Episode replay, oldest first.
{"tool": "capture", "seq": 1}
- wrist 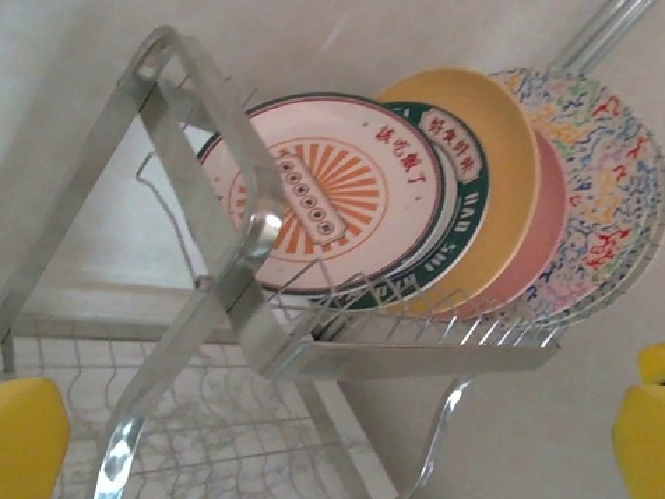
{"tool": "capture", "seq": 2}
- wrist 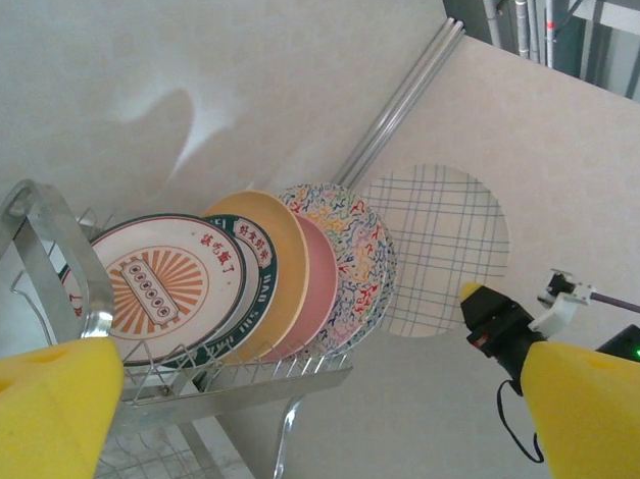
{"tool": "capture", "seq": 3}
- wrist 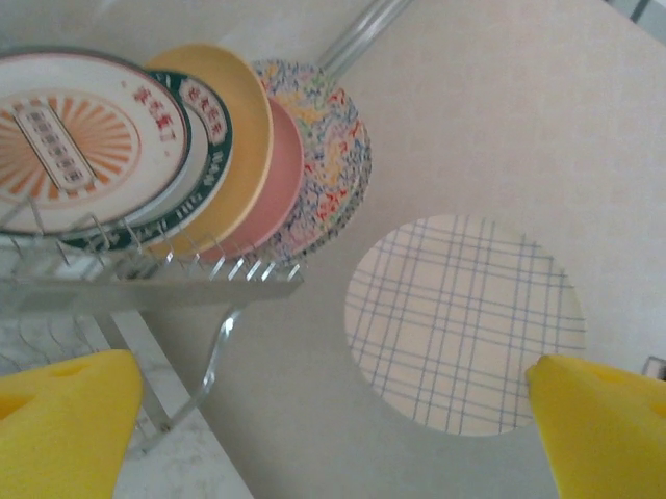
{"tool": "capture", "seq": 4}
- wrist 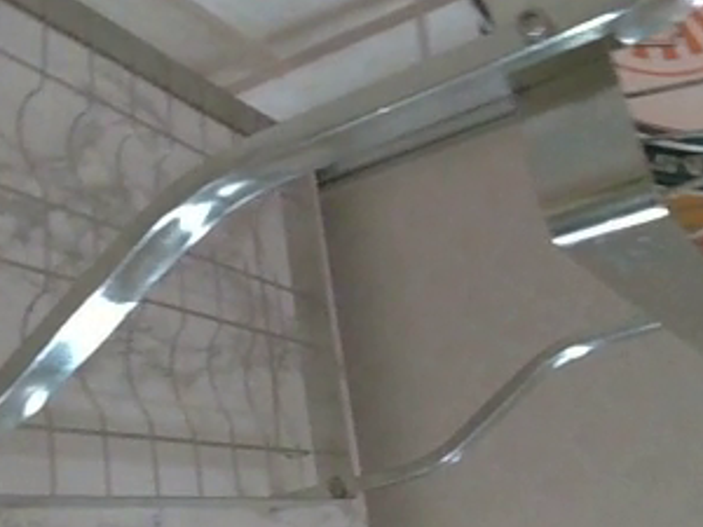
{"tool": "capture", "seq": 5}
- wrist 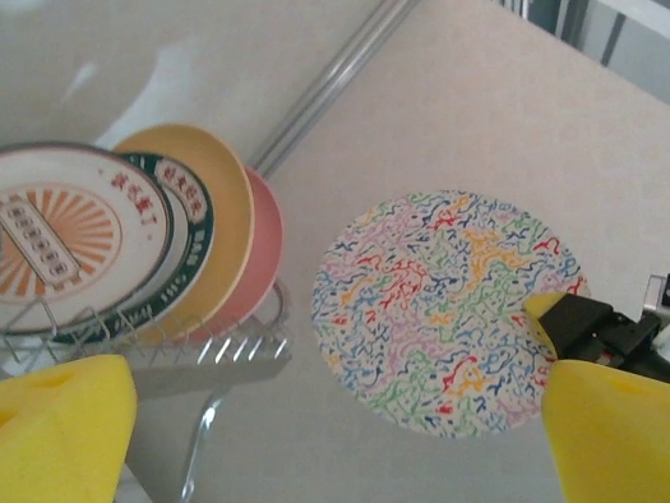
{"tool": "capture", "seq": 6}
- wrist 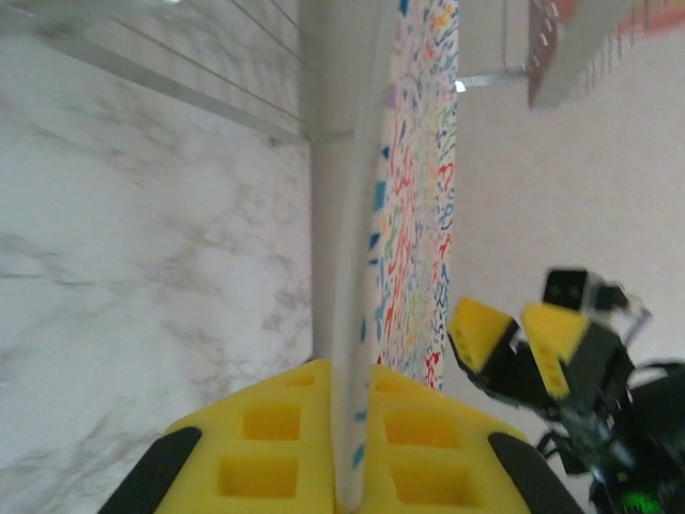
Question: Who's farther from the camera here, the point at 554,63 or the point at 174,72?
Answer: the point at 174,72

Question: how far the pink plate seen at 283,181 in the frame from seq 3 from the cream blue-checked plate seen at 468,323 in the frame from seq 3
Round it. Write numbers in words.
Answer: twenty-five centimetres

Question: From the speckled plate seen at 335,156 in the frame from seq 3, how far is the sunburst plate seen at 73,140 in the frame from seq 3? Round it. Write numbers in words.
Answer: twenty-four centimetres

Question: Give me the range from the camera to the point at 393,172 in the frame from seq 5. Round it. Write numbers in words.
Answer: seventy-eight centimetres

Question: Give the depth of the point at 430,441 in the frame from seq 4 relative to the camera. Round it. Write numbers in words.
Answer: eighty-five centimetres

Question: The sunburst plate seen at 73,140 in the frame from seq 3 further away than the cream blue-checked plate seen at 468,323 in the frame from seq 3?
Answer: no

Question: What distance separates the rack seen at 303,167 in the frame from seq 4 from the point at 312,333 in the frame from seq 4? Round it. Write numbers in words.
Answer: forty-three centimetres

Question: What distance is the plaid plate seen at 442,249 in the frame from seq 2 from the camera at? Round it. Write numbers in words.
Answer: fifty-five centimetres

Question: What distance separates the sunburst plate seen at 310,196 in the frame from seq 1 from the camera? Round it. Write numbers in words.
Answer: thirty-nine centimetres

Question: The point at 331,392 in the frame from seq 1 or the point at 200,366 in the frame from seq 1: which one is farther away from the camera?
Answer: the point at 331,392 in the frame from seq 1

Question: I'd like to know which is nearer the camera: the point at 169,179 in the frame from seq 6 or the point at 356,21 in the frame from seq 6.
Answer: the point at 169,179 in the frame from seq 6

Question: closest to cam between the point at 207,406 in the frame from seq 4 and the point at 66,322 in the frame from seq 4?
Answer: the point at 66,322 in the frame from seq 4

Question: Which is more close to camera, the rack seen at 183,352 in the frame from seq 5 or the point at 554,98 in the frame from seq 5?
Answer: the rack seen at 183,352 in the frame from seq 5

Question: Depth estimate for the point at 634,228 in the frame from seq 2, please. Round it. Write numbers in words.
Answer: fifty-nine centimetres

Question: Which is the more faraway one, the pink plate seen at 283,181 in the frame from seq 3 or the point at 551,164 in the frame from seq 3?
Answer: the point at 551,164 in the frame from seq 3

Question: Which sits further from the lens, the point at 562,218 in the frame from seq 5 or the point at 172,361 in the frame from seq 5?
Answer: the point at 562,218 in the frame from seq 5

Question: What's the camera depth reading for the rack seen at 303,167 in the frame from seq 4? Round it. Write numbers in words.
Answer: twenty-seven centimetres

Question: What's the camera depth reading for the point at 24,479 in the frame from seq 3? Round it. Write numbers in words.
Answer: six centimetres

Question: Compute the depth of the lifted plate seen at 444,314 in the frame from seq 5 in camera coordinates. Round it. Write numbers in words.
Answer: forty-six centimetres

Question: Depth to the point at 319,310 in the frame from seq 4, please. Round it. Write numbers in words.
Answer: seventy centimetres

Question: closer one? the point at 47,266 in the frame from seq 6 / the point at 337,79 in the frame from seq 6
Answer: the point at 47,266 in the frame from seq 6

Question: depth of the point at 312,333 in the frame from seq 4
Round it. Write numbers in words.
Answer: seventy centimetres

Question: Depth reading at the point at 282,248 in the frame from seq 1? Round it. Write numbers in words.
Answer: thirty-six centimetres

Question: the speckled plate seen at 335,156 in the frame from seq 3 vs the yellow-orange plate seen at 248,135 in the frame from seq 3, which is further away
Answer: the speckled plate

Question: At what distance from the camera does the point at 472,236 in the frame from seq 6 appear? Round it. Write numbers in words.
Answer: seventy-one centimetres

